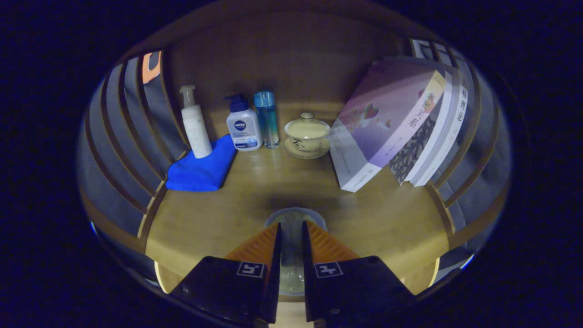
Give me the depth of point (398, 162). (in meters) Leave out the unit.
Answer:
0.219
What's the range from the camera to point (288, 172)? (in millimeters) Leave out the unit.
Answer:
250
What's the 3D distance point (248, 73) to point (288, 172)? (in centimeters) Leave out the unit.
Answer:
22.4
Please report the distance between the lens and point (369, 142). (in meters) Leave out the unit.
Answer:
0.175
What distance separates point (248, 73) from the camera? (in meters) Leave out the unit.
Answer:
0.204
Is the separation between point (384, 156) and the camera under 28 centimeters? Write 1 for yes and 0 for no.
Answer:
1
